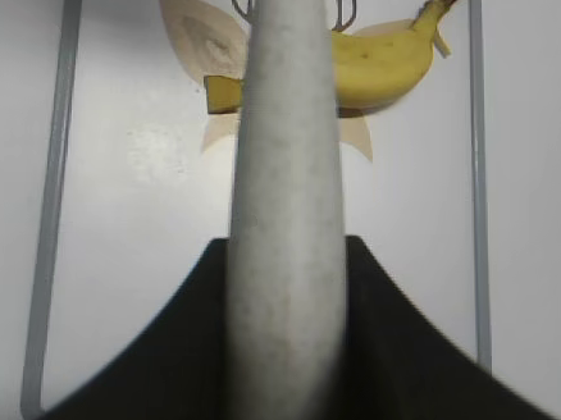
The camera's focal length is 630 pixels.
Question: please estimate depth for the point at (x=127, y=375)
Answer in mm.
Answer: About 77 millimetres

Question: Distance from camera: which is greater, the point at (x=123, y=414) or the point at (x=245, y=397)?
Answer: The point at (x=245, y=397)

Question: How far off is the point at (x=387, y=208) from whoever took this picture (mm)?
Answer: About 327 millimetres

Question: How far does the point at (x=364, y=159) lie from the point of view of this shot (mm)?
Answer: About 328 millimetres

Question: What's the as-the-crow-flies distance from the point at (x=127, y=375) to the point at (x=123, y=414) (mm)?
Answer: About 9 millimetres

